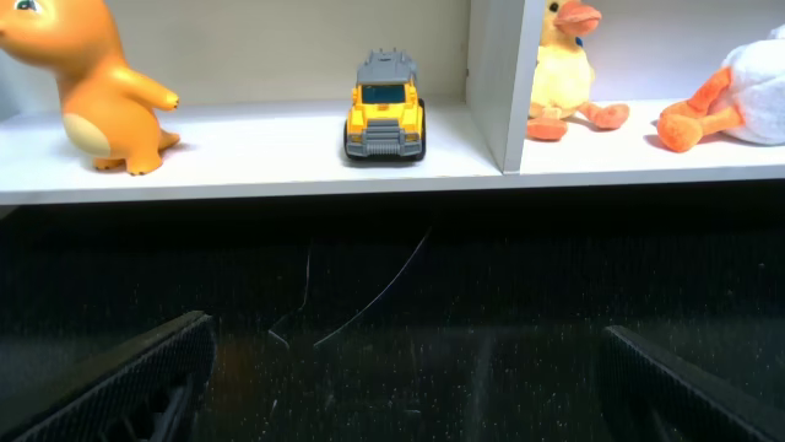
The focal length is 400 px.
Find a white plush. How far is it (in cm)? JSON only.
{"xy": [756, 60], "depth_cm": 28.8}
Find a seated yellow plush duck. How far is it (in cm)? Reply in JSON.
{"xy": [562, 73], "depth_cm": 33.0}
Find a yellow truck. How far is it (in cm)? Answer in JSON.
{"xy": [385, 122], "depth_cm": 28.1}
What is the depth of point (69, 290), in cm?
35.0
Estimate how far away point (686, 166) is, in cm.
28.4
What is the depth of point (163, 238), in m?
0.409
